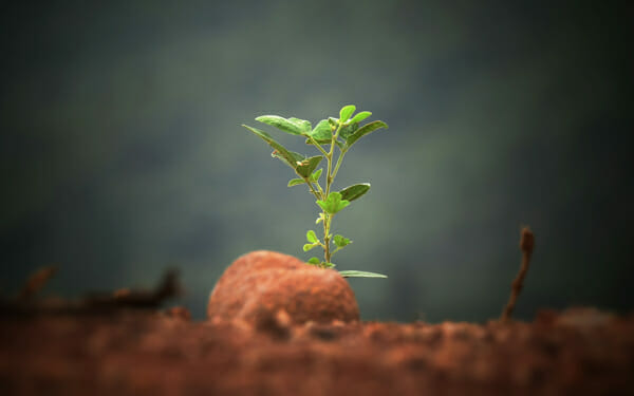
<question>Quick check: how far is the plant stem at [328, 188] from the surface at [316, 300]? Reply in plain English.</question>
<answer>About 10.5 cm.</answer>
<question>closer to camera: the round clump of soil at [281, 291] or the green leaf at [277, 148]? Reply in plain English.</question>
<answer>the round clump of soil</answer>
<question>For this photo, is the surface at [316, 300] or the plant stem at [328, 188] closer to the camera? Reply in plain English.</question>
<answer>The surface at [316, 300], it seems.</answer>
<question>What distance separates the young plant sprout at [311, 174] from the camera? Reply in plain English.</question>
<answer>About 31.9 cm from the camera.</answer>
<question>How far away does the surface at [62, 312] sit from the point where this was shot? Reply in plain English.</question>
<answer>Its depth is about 17.1 cm.</answer>
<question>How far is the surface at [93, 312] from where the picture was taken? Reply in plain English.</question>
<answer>Its depth is about 17.8 cm.</answer>
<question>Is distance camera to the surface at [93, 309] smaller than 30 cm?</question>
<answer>Yes.</answer>
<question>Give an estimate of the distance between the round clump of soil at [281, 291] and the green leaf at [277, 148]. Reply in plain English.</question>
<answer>11.2 cm or so.</answer>
